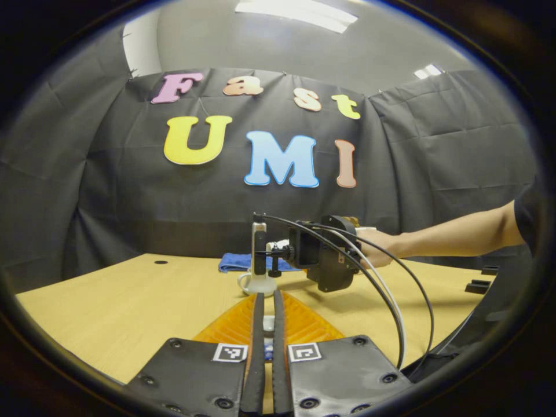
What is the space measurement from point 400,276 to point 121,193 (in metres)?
1.279

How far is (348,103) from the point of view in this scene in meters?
1.114

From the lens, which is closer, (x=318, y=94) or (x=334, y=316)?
(x=334, y=316)

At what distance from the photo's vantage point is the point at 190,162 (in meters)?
0.796

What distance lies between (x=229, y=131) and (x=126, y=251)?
897 millimetres

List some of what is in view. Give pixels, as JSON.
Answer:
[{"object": "bare grey wall", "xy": [218, 41]}]

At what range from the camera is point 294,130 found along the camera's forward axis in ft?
3.154

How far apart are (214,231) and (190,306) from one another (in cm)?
51.4

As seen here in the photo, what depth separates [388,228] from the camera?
95.3cm

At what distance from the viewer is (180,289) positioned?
391 millimetres

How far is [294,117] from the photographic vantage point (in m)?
0.979

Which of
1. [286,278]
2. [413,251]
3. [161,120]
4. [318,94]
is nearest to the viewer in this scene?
[413,251]

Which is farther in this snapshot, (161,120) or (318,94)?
(318,94)

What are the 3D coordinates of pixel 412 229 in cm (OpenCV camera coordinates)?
(73.5, 12.1, 81.1)

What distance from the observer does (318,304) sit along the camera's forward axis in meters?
0.369

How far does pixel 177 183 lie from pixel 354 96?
1.479 metres

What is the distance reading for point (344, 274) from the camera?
272 mm

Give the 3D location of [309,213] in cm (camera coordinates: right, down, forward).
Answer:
(15.7, 2.7, 90.9)
